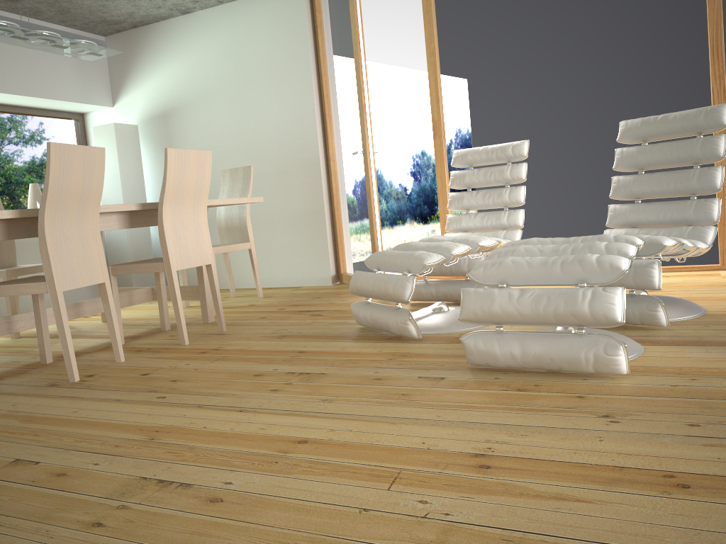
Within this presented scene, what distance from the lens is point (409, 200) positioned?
27468mm

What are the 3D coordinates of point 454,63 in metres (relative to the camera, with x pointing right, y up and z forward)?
(0.68, 1.43, 4.72)

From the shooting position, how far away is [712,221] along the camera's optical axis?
2960 millimetres

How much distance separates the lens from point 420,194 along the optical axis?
92.2 feet

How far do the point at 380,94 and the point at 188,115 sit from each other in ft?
69.7

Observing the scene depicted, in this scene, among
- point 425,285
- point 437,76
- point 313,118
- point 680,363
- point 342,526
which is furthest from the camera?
point 313,118

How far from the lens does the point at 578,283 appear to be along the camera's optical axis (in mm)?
2150

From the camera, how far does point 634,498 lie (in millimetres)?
1267

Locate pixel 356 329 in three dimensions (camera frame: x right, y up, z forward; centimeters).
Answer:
(-4, -40, 327)

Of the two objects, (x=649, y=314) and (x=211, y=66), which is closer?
(x=649, y=314)

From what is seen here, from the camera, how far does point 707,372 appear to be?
6.63 feet

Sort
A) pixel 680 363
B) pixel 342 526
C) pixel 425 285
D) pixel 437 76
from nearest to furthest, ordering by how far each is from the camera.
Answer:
pixel 342 526
pixel 680 363
pixel 425 285
pixel 437 76

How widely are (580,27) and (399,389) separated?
10.7 feet

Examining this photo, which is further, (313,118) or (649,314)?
(313,118)

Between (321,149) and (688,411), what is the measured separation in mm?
3873

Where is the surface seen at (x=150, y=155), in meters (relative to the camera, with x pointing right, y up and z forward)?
(-1.99, 0.91, 5.88)

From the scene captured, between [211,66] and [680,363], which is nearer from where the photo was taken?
[680,363]

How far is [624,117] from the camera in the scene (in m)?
4.26

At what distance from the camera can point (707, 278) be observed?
3855 mm

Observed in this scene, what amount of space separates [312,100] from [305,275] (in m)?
1.44

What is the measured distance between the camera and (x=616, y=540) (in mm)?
1125

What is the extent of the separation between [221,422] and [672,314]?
2032 millimetres

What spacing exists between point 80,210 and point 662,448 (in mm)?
2492
